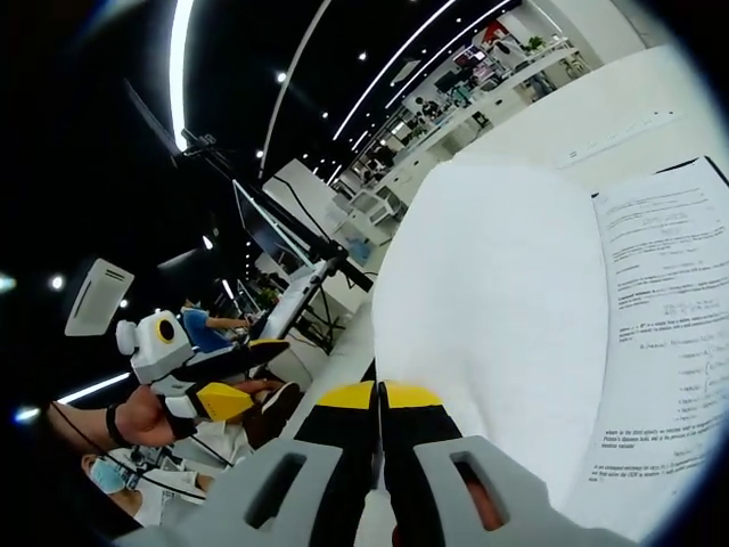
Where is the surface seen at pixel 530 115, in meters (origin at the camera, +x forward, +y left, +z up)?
(0.489, -0.480, 0.497)

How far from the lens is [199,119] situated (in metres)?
1.878

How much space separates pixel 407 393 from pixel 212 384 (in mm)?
154

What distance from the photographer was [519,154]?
15.63 inches

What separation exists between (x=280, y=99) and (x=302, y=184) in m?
2.142

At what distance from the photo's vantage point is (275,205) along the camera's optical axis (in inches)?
21.96

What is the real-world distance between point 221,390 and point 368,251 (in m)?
3.899

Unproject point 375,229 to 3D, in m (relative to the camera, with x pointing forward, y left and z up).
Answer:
(3.517, -0.035, 0.725)

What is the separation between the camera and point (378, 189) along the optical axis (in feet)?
10.242

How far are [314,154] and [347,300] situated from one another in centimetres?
444.9

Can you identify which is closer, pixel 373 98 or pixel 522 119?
pixel 522 119

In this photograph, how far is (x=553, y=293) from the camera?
16.2 cm

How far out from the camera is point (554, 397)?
0.107 meters

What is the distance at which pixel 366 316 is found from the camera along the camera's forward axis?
1.575 feet

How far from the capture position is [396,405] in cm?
8.8

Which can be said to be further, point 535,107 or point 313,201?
point 313,201

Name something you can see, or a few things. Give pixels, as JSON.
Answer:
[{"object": "page", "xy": [490, 296]}]

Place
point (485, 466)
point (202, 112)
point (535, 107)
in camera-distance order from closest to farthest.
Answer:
point (485, 466) → point (535, 107) → point (202, 112)
